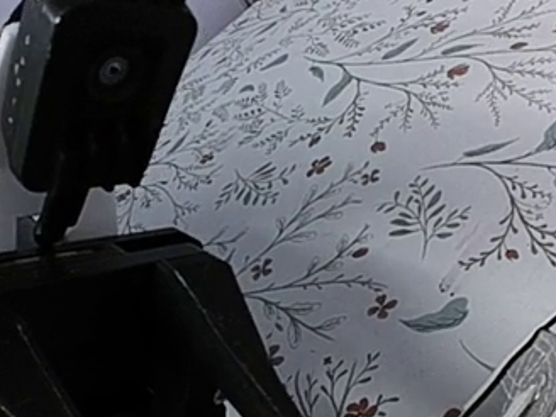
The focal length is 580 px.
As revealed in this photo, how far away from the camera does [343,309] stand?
0.811 feet

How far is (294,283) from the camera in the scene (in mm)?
278

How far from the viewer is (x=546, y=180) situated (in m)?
0.234

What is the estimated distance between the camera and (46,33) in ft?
0.344

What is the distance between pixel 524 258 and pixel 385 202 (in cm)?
8.8

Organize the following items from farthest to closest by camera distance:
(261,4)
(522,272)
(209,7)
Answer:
1. (209,7)
2. (261,4)
3. (522,272)

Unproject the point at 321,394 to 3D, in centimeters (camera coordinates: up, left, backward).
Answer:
(-7.3, -1.7, -21.9)

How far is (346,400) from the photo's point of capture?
0.688ft

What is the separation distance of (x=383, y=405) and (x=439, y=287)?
5.5 centimetres

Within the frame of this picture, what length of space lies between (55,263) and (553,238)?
0.590ft

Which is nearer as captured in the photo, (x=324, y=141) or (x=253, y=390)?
(x=253, y=390)

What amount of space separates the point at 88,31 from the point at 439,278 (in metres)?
0.172

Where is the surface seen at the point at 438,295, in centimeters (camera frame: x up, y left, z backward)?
(-3.5, -6.4, -22.3)

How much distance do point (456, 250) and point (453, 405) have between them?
7.4 cm

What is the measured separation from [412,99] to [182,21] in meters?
0.246

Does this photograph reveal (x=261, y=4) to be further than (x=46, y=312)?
Yes

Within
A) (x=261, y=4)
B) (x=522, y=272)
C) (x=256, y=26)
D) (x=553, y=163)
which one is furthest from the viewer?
(x=261, y=4)

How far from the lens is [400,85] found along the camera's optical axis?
0.363m

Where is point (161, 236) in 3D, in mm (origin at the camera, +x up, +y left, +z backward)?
(-9, 37, -180)

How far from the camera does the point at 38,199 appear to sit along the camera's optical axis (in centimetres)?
15.0

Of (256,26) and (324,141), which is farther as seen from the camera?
(256,26)

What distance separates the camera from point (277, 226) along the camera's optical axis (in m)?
0.323

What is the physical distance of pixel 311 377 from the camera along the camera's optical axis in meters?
0.228
